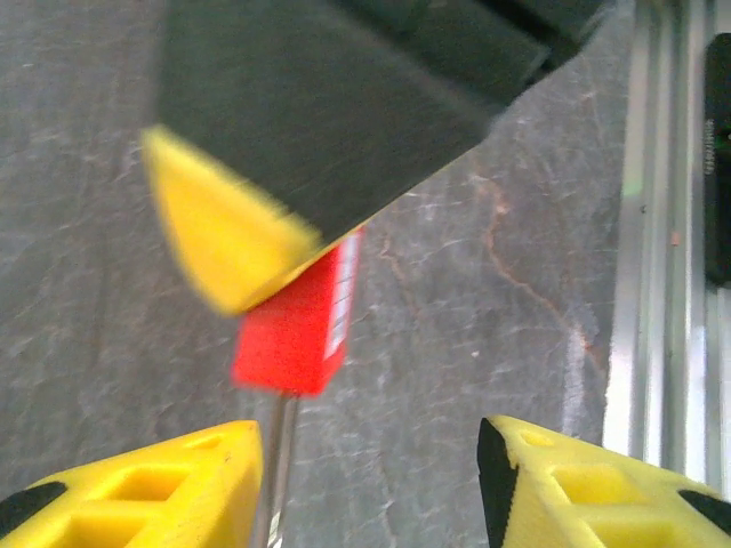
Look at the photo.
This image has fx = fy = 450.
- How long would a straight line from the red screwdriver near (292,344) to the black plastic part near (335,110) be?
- about 5.1 cm
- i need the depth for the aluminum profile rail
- about 24.4 cm
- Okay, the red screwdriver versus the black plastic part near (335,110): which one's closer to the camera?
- the black plastic part
